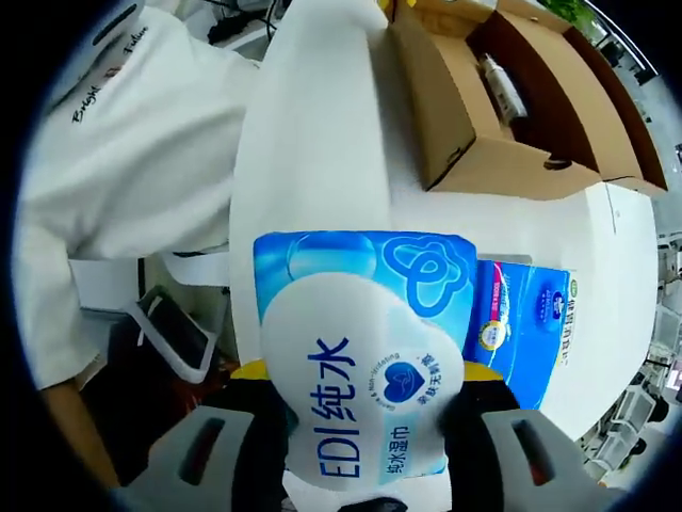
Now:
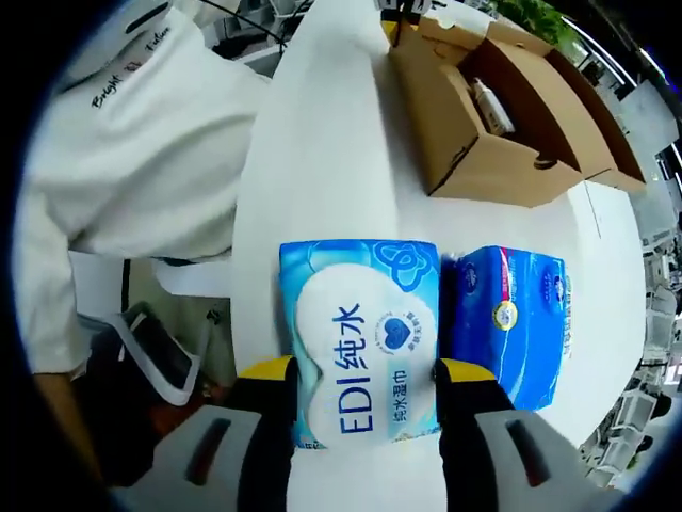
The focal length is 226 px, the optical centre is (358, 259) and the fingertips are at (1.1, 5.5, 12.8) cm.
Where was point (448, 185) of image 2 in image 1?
[445, 182]
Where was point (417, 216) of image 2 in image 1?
[413, 212]
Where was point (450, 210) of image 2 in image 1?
[451, 204]
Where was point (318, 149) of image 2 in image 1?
[308, 142]
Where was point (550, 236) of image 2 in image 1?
[560, 232]
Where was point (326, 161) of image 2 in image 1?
[317, 154]
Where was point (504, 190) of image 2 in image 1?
[511, 187]
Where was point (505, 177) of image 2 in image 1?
[511, 176]
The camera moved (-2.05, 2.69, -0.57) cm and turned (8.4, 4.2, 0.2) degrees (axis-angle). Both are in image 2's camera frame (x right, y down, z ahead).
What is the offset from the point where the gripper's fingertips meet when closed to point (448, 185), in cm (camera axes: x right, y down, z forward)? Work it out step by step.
In image 1: (445, 182)
Lens distortion: small
With the camera's turn undone = (445, 182) rotated by (-8.4, -4.2, -0.2) degrees = (423, 219)
Parallax in y = 219 - 185 = 34 px
Pixels from centre = 219 - 259 = -40 px
Depth = (focal length · move down - pixels from centre · move ahead) / parallax = (226 · 2.69 - (-40) · (-0.57)) / 34 = (607.94 - 22.8) / 34 = 585.14 / 34 = 17.2 cm
Right of the camera ≈ 7.5 cm
Down from the camera ≈ -6.3 cm
From the fingertips = (right, down, depth) - fingertips = (7.5, -6.3, 17.2) - (1.1, 5.5, 12.8) = (6.4, -11.8, 4.4) cm
Would closing now pinch that exact spot? no
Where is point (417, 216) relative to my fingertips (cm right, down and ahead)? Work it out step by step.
In image 1: (413, 212)
Lens distortion: small
With the camera's turn undone = (413, 212) rotated by (-8.4, -4.2, -0.2) degrees = (395, 246)
Parallax in y = 246 - 216 = 30 px
Pixels from centre = 246 - 259 = -13 px
Depth = (focal length · move down - pixels from centre · move ahead) / parallax = (226 · 2.69 - (-13) · (-0.57)) / 30 = (607.94 - 7.41) / 30 = 600.53 / 30 = 20.0 cm
Right of the camera ≈ 5.4 cm
Down from the camera ≈ -4.0 cm
From the fingertips = (right, down, depth) - fingertips = (5.4, -4.0, 20.0) - (1.1, 5.5, 12.8) = (4.3, -9.5, 7.2) cm
Would closing now pinch that exact spot? no
